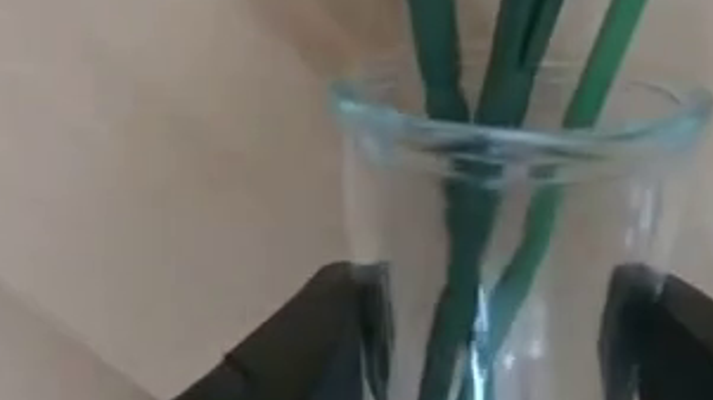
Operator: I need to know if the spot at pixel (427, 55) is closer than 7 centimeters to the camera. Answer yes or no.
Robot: No
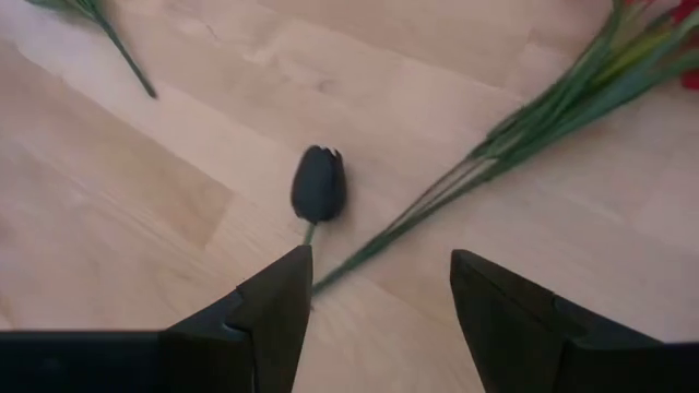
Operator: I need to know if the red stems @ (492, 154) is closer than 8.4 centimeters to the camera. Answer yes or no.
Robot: No
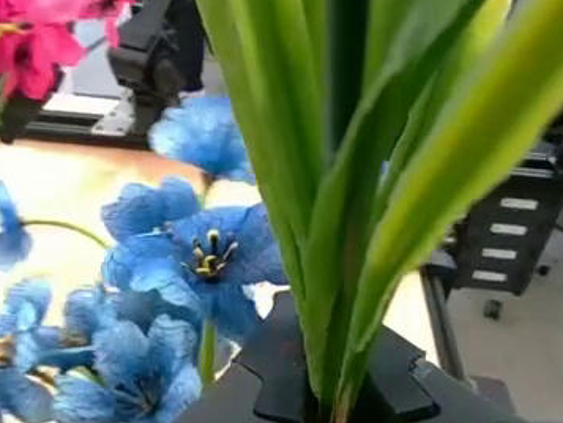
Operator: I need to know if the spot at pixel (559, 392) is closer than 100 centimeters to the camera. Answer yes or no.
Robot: No
